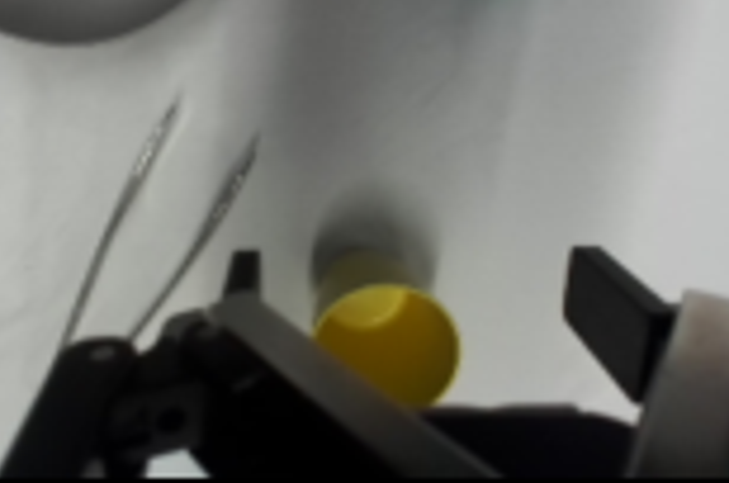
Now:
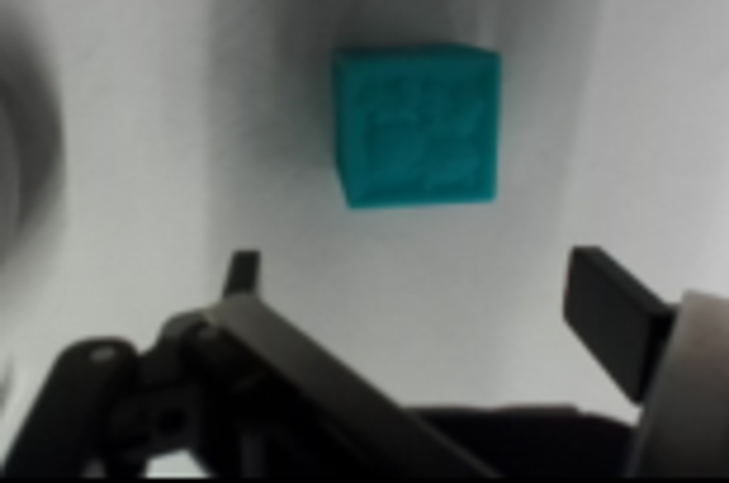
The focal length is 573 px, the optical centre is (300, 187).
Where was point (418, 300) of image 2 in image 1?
[524, 64]
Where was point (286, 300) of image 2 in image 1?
[416, 54]
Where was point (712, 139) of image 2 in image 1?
out of view
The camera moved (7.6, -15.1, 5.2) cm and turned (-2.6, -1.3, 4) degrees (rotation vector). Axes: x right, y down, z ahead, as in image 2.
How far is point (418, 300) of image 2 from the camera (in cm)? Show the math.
Match in image 1: (524, 64)
Lens distortion: small
Without the rotation = (524, 64) rotated by (2.6, 1.3, -4) degrees = (532, 19)
Parallax in y = 19 − 300 = -281 px
Pixels from centre = 19 − 187 = -168 px
Depth = (focal length × move down − pixels from centre × move ahead) ÷ parallax = (573 × (-15.1) − (-168) × 5.2) ÷ (-281) = (-8652.3 − (-873.6)) ÷ (-281) = -7778.7 ÷ (-281) = 27.7 cm
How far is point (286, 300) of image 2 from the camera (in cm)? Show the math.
Match in image 1: (416, 54)
Lens distortion: small
Without the rotation = (416, 54) rotated by (2.6, 1.3, -4) degrees = (420, 17)
Parallax in y = 17 − 300 = -283 px
Pixels from centre = 17 − 187 = -170 px
Depth = (focal length × move down − pixels from centre × move ahead) ÷ parallax = (573 × (-15.1) − (-170) × 5.2) ÷ (-283) = (-8652.3 − (-884)) ÷ (-283) = -7768.3 ÷ (-283) = 27.4 cm
